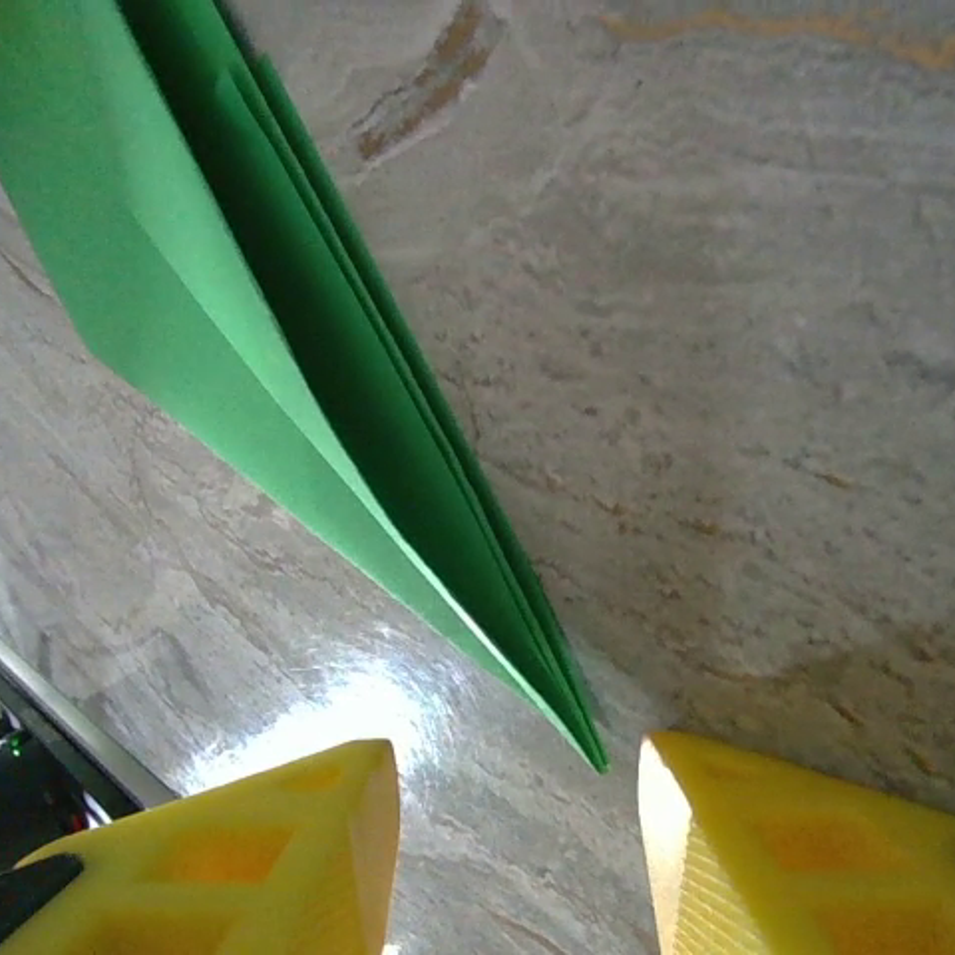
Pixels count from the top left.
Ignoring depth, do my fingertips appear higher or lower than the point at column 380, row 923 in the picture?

higher

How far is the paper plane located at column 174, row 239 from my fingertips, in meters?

0.090 m

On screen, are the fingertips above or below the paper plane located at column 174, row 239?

below

